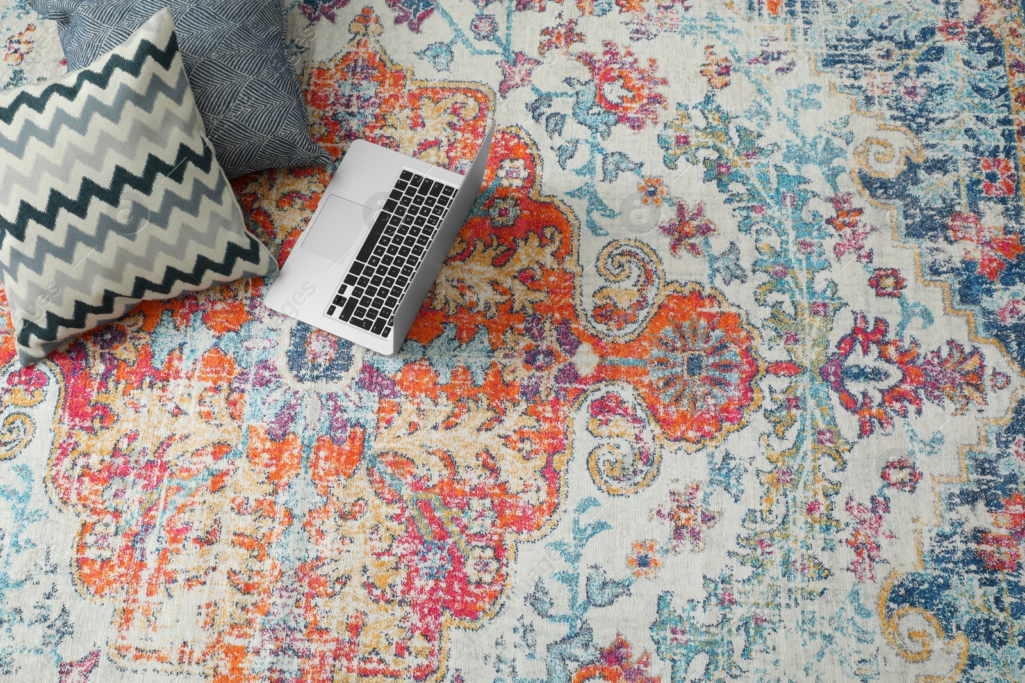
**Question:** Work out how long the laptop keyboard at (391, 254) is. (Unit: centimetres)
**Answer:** Estimated 26.5 cm.

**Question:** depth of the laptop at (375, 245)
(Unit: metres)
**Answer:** Close to 1.381 m.

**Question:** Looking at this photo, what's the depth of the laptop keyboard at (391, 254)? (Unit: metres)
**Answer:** That's 1.373 m.

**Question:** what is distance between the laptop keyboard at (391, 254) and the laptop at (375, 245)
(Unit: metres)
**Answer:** roughly 0.032 m

